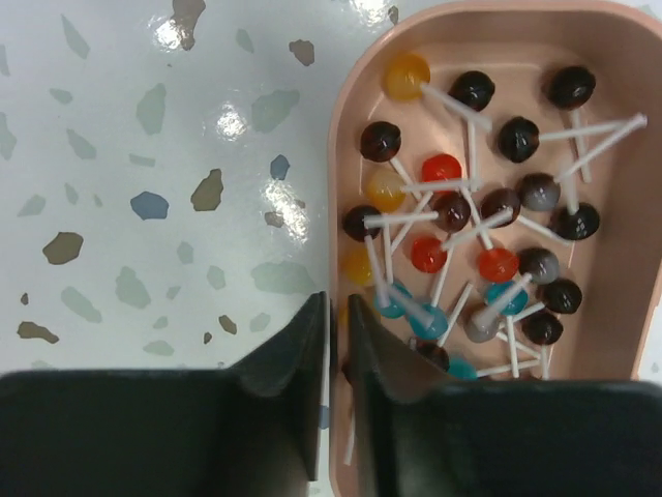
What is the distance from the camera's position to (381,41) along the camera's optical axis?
110mm

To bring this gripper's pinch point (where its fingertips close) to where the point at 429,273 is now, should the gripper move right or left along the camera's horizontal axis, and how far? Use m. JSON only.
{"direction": "right", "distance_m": 0.037}

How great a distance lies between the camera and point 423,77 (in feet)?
0.424

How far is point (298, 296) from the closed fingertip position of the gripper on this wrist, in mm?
31

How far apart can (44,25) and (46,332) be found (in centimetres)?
13.0

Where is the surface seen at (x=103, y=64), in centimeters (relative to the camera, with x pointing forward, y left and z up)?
(15.0, 8.8, 7.1)

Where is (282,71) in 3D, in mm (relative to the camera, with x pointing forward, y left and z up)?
(148, 21, 67)

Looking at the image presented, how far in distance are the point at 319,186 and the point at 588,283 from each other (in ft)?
0.365

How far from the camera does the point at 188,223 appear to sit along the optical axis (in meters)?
0.168

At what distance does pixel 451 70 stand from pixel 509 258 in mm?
68

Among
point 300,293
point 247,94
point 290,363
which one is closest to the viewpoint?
point 290,363

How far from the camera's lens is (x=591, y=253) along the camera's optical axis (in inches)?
6.03

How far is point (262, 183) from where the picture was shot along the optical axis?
0.161 metres

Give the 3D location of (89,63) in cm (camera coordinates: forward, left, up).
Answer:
(15.0, 9.3, 7.2)

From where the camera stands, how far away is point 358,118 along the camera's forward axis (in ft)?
0.453

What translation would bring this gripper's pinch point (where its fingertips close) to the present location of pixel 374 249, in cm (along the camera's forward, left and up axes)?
(0.7, -1.5, 2.0)

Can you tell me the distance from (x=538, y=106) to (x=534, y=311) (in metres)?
0.077

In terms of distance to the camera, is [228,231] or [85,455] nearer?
[85,455]

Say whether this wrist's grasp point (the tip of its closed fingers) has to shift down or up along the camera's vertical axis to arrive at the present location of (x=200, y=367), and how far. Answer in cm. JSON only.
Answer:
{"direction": "down", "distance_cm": 3.4}

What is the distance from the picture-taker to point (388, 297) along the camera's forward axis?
0.157m

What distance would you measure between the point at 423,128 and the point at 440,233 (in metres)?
0.039

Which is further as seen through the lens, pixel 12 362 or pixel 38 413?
pixel 12 362

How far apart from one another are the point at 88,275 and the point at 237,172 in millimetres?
84

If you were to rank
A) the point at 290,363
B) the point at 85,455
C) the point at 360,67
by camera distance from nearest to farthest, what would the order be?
the point at 85,455 → the point at 290,363 → the point at 360,67

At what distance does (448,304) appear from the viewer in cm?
16.5

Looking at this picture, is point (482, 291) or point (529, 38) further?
point (482, 291)

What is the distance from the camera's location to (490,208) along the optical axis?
0.479 feet
